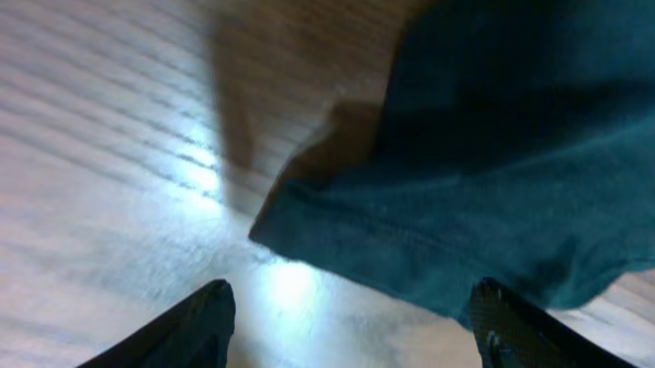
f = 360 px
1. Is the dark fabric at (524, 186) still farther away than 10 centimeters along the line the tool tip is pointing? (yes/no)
No
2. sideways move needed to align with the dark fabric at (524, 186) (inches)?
2.5 inches to the right
